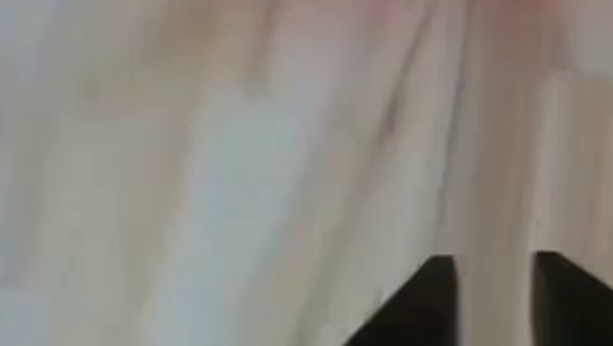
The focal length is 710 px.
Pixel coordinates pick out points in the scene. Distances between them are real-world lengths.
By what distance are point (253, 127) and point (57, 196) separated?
72 mm

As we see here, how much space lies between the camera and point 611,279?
0.236m

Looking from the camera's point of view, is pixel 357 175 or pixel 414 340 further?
pixel 357 175

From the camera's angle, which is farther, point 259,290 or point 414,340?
point 259,290

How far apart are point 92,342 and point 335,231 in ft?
0.288

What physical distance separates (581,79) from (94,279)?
192 mm

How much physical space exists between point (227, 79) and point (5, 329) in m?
0.113

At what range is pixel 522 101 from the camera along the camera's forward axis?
260mm

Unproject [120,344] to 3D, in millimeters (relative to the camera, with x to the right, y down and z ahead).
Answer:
(-60, 57, 249)

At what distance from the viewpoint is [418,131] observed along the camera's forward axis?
0.856 feet

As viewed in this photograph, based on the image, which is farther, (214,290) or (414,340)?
(214,290)

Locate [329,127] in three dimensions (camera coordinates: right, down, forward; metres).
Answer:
(0.010, -0.017, 0.265)

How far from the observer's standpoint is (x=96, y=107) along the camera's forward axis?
277mm

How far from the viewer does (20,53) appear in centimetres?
28.7

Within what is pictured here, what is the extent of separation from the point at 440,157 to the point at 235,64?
8.6cm

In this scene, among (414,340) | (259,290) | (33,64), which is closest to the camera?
(414,340)

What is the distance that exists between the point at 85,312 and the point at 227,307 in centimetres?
4.7

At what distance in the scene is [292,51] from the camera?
0.277 m

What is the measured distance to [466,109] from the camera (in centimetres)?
26.2

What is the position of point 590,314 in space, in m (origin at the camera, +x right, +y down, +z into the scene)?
(0.033, 0.017, 0.078)

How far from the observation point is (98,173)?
10.60 inches

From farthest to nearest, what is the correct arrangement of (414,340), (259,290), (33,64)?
1. (33,64)
2. (259,290)
3. (414,340)

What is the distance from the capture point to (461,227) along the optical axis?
0.248m
